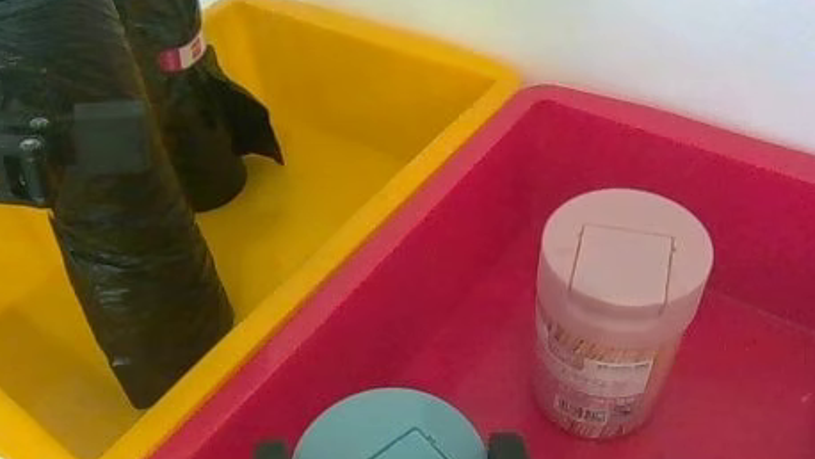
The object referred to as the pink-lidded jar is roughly 88 millimeters long.
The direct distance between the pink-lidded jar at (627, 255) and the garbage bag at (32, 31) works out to 178 millimeters.
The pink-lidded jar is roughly 45 millimeters across.
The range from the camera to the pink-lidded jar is 207 millimeters.
